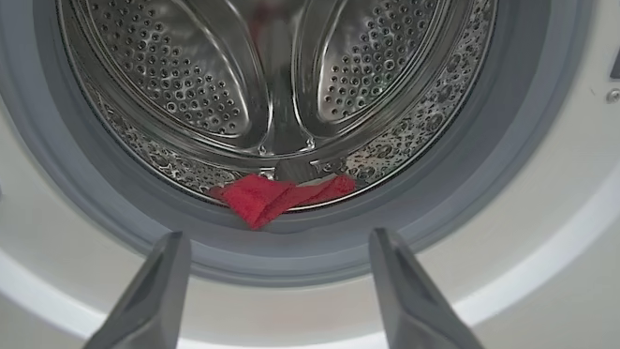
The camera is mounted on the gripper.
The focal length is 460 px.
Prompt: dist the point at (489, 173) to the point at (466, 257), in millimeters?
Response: About 71 mm.

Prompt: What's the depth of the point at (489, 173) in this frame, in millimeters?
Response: About 289 mm.

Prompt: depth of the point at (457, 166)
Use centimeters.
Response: About 30.5 cm.

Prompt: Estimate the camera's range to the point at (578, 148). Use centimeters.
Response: About 29.1 cm.

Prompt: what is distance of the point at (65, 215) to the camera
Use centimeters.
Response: About 27.1 cm.

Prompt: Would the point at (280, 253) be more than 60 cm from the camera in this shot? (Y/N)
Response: N.

